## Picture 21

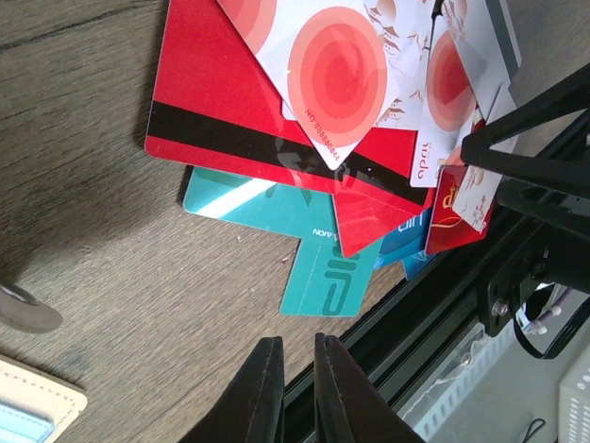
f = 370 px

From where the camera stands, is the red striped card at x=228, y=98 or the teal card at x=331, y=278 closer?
The closer one is the red striped card.
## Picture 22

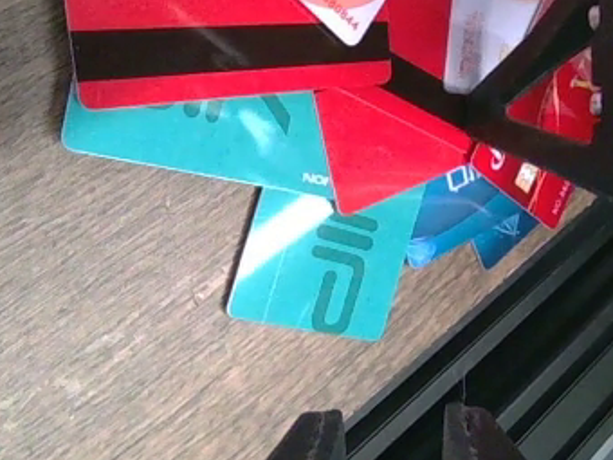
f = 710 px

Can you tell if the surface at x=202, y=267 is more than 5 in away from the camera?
Yep
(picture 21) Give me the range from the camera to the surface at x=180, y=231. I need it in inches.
Depth: 5.4 in.
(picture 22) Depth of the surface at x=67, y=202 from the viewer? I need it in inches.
Approximately 6.7 in.
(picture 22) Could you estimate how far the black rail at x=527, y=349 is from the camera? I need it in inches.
Roughly 10.4 in from the viewpoint.
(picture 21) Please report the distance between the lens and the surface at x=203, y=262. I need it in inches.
Close to 5.7 in.
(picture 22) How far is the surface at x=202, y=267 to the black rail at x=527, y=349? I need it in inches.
My estimate is 5.5 in.
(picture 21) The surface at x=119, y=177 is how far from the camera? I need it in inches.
Estimated at 4.7 in.
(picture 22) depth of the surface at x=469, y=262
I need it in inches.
9.4 in.
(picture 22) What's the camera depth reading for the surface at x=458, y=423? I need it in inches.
The surface at x=458, y=423 sits about 3.3 in away.
